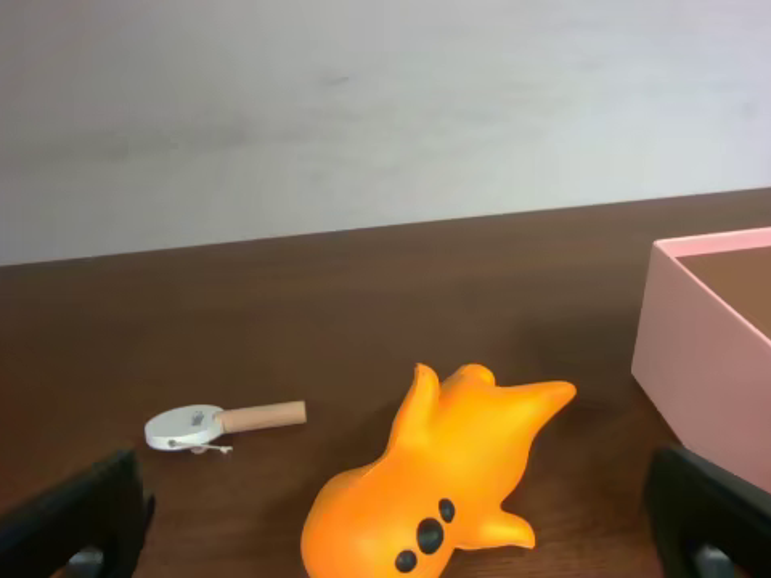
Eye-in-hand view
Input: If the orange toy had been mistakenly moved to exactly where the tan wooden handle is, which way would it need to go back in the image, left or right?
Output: right
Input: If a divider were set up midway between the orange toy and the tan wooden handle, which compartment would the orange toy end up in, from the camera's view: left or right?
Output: right
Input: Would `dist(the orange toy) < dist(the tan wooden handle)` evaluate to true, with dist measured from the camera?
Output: yes
